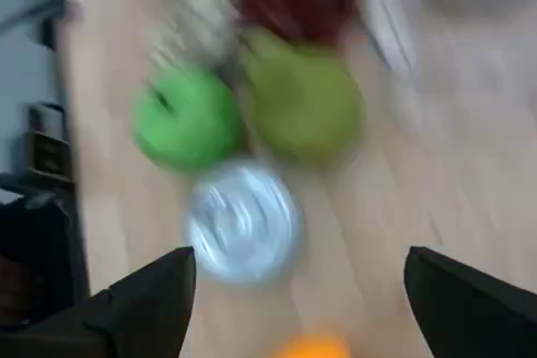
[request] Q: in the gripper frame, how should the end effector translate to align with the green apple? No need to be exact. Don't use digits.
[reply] Left sixty-four millimetres / up twenty-three millimetres
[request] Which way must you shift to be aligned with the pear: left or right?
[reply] Right
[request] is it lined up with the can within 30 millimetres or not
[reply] No
